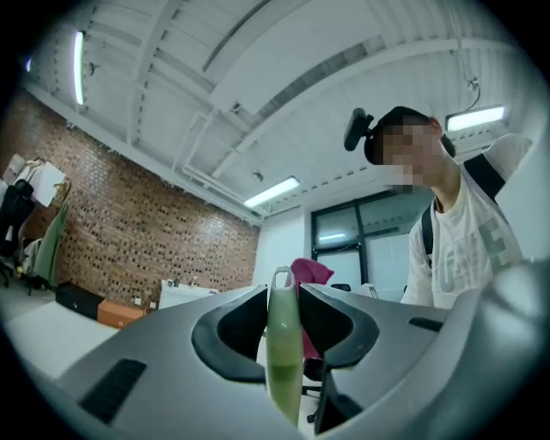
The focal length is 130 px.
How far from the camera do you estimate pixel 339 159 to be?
1847 mm

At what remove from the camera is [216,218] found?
254.3cm

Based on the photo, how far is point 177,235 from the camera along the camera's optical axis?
1.884 m

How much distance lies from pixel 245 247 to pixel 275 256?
770mm

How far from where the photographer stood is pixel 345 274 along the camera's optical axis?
1.909m

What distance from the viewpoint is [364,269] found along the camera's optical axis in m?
1.693

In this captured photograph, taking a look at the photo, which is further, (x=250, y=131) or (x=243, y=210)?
(x=243, y=210)

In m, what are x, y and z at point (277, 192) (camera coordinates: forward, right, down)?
(2.062, -0.050, -0.426)

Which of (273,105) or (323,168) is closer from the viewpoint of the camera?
(273,105)

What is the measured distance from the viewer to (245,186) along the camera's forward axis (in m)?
2.629

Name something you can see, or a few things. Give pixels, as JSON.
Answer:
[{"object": "toilet brush", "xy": [283, 344]}]

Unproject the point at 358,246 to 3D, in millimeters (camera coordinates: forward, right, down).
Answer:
(1905, 1278, 440)

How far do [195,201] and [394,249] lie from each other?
3.539 m

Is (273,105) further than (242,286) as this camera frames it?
No

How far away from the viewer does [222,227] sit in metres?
2.605

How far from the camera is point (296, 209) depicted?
2.807 meters

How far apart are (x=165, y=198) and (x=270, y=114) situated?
7.100ft

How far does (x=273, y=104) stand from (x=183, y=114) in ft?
4.201
